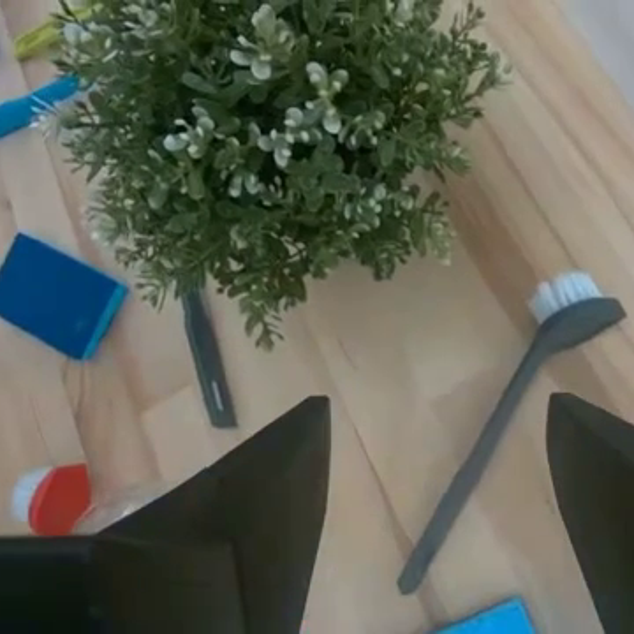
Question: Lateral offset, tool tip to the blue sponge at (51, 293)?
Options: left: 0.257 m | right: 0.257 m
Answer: left: 0.257 m

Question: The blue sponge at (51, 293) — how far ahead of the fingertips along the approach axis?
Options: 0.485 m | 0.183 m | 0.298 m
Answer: 0.298 m

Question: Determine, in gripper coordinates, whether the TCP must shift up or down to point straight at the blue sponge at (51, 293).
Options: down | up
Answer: down

